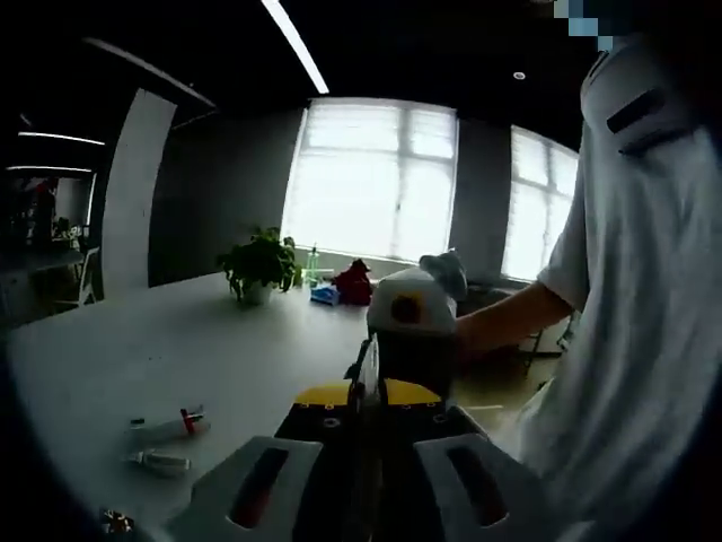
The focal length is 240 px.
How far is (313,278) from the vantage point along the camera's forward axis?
1.561 metres

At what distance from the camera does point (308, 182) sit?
2.485 metres

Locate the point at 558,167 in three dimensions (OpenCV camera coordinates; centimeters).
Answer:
(246.6, -131.7, 208.7)

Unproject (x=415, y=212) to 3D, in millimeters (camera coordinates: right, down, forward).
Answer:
(519, -605, 2411)

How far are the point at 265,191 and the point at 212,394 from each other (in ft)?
8.210

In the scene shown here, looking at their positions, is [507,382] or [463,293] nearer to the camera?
[463,293]

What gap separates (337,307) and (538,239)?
8.182 ft

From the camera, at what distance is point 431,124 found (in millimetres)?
2271

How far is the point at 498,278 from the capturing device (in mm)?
2310

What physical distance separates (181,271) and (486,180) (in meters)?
3.995

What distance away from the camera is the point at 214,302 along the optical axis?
910mm

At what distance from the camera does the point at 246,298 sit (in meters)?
0.951

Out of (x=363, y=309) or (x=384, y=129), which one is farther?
(x=384, y=129)

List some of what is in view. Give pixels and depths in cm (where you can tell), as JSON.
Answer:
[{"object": "green bottle", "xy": [313, 262], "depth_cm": 171.7}, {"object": "white shirt", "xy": [643, 282]}, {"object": "potted plant", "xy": [260, 265], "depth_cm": 93.5}]

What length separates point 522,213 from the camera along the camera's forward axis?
2246mm

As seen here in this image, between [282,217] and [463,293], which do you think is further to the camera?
[282,217]

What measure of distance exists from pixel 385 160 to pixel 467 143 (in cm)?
95.7

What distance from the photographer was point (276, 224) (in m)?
2.484
